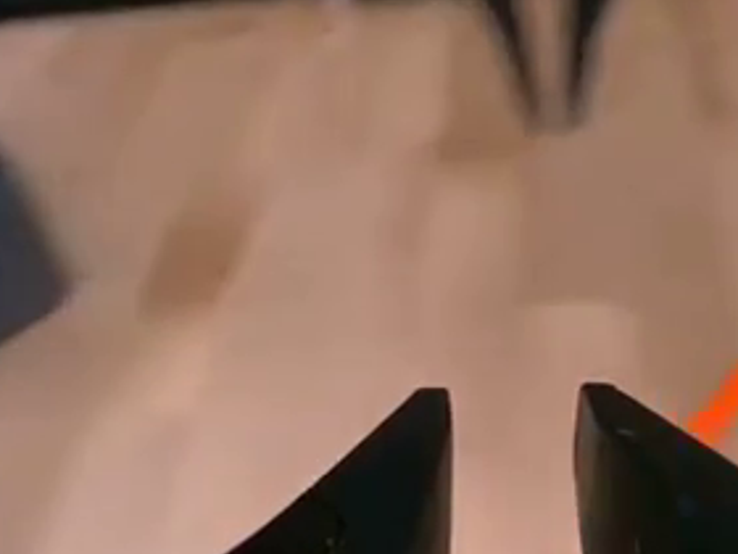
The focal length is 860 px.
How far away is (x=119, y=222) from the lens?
0.48 meters

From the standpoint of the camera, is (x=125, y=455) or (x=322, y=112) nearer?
(x=125, y=455)

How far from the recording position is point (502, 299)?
1.263 ft

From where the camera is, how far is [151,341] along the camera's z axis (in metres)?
0.41

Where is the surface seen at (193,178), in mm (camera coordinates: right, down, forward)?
(-98, -56, 493)

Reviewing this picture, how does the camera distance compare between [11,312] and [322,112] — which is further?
[322,112]

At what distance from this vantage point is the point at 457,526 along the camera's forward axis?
0.31m

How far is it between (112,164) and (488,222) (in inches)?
9.23

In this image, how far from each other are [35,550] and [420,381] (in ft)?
0.55

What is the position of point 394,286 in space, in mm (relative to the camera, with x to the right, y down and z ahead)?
(13, 4, 405)

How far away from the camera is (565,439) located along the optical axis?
0.33 metres

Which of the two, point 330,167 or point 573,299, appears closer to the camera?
point 573,299

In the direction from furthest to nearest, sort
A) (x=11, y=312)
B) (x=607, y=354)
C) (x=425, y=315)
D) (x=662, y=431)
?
(x=11, y=312) → (x=425, y=315) → (x=607, y=354) → (x=662, y=431)

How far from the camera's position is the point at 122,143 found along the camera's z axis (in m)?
0.53

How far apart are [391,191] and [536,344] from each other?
0.13m

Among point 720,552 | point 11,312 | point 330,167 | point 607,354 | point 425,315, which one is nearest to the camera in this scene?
point 720,552

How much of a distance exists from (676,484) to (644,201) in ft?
1.17

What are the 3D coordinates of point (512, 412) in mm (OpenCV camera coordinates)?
(59, 55, 343)

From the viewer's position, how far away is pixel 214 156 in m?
0.50

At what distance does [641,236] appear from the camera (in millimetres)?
395

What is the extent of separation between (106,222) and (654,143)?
29.8 centimetres

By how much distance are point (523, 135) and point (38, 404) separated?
0.914ft

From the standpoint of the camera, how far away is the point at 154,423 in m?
0.38
